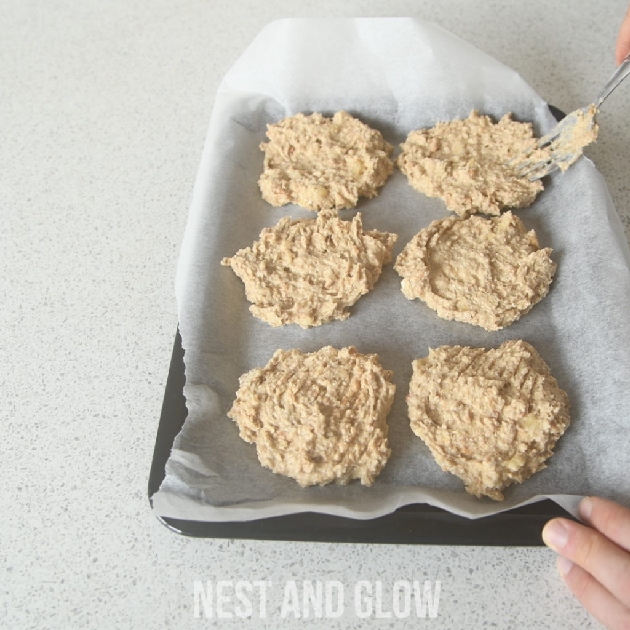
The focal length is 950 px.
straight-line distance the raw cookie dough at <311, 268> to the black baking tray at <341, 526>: 17 centimetres
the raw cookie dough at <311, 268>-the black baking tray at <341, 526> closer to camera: the black baking tray
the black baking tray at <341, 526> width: 24 centimetres
